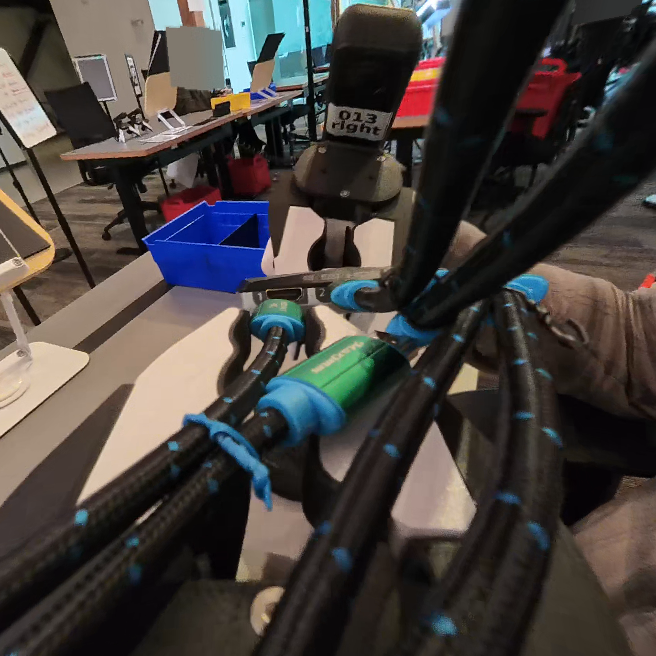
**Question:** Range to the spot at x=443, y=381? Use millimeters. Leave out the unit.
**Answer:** 80

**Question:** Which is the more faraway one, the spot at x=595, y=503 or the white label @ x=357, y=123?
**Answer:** spot at x=595, y=503

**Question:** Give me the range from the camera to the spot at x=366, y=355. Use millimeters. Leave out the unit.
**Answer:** 93

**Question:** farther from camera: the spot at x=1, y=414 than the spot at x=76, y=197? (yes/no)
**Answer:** no

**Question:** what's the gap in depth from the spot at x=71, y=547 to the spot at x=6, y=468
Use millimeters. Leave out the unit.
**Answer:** 356

